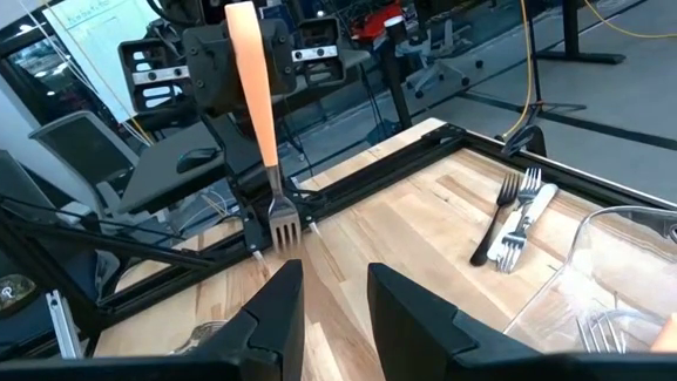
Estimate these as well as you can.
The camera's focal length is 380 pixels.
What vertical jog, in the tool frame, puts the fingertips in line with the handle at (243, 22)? Just 8.4 cm up.
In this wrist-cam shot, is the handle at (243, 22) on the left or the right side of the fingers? Left, that's it.
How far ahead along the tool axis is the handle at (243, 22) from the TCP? 17.7 cm more.
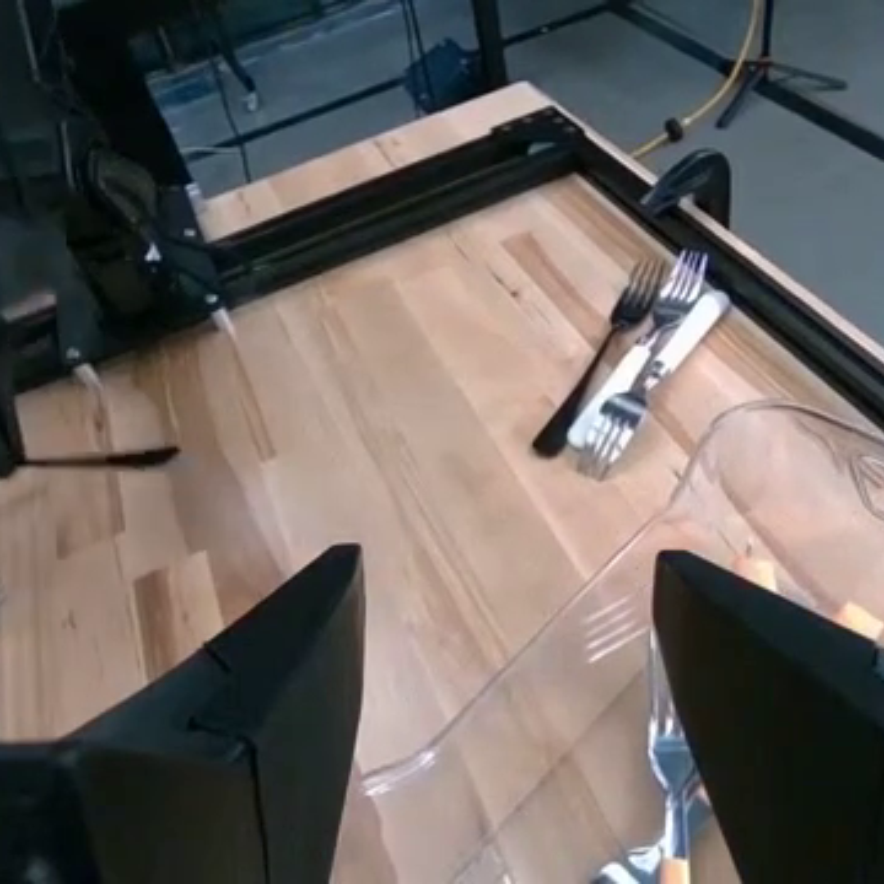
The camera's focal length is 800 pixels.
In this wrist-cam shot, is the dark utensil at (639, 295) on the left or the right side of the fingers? Right, that's it.
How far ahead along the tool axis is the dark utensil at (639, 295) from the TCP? 43.4 cm more.
